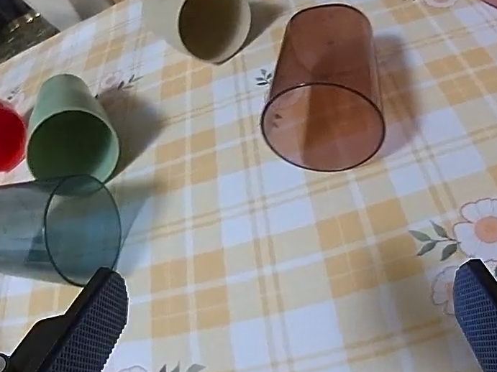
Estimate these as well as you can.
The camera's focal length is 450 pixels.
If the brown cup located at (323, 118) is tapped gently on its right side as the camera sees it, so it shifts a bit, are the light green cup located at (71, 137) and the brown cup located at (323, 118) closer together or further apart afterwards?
Closer together.
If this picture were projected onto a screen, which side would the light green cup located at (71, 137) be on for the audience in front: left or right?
Left.
